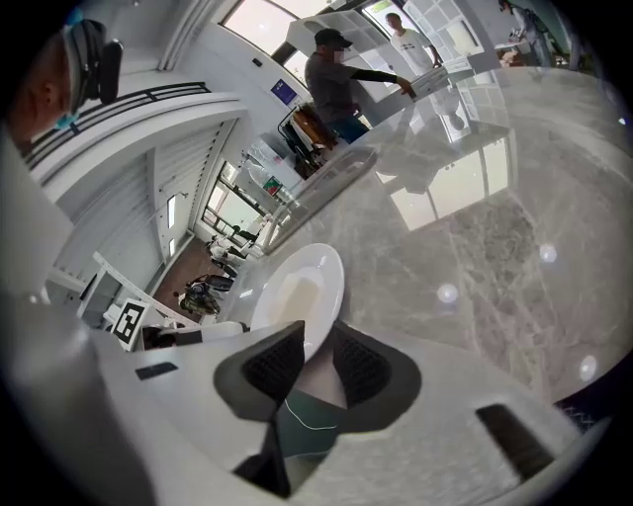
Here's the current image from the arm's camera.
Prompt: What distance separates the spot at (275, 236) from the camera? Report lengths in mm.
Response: 409

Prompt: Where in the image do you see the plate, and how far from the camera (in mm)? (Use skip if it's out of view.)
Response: (307, 281), 150 mm

